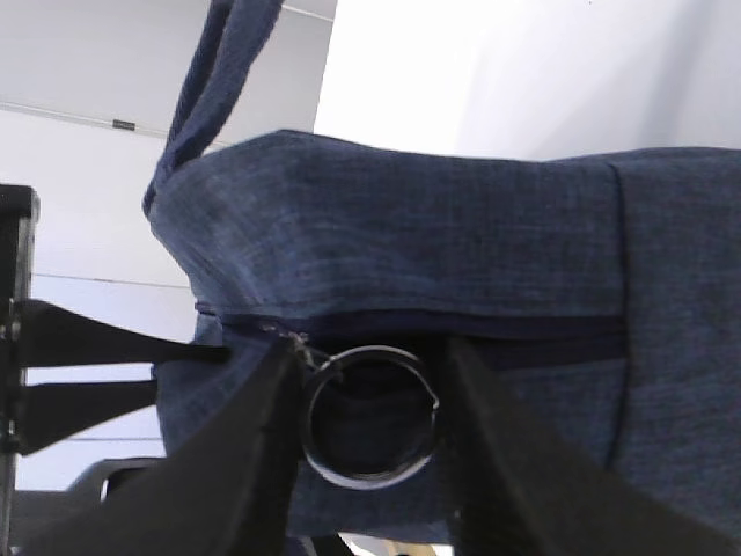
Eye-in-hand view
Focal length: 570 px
(1) For pointing straight at the lunch bag at (463, 232), is the needed shift up or down in the camera frame?
Solution: up
(2) Estimate how far the lunch bag at (463, 232) sits to the left or right of the gripper tips. A rough figure will do.
Solution: 2 centimetres to the right
(3) How far does the camera sit from the lunch bag at (463, 232)? A rough figure will do.
Solution: about 13 centimetres
